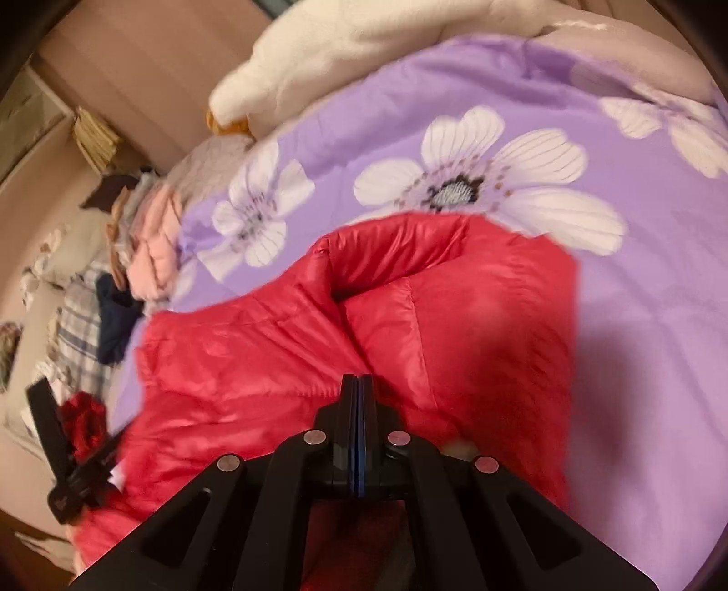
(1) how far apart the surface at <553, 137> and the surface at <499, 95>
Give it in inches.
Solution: 3.1 inches
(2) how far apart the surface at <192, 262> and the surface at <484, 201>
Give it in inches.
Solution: 20.8 inches
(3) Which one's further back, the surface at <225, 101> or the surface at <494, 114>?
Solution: The surface at <225, 101>
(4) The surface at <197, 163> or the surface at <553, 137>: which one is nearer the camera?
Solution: The surface at <553, 137>
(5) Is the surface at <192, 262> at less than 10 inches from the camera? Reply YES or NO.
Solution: NO
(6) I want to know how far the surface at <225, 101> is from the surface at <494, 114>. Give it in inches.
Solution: 15.4 inches
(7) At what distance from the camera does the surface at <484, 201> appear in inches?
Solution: 6.7 inches
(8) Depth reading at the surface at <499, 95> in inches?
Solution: 7.5 inches
